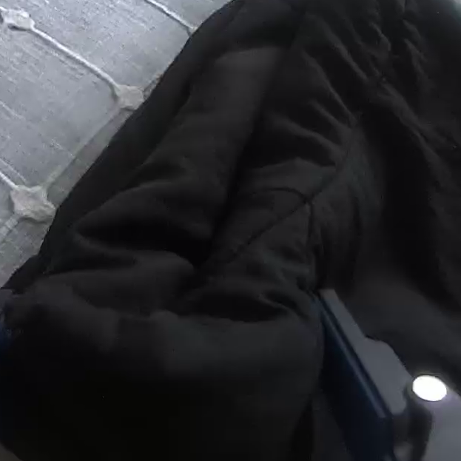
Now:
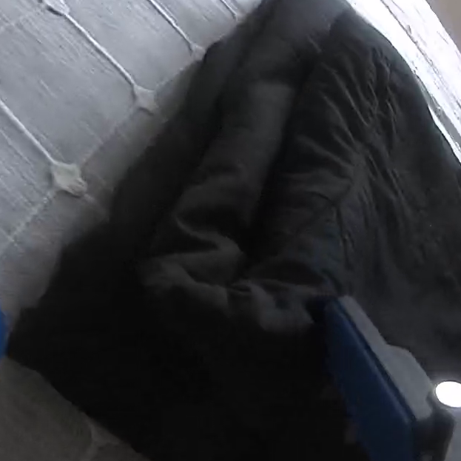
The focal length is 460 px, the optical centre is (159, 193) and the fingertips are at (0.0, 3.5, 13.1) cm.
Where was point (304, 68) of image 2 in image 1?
[295, 22]
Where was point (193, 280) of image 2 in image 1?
[83, 304]
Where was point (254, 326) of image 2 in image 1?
[156, 360]
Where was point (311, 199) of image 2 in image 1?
[276, 197]
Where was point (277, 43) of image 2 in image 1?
[266, 1]
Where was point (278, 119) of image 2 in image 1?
[255, 92]
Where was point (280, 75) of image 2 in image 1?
[265, 37]
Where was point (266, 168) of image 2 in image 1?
[232, 158]
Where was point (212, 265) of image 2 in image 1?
[122, 286]
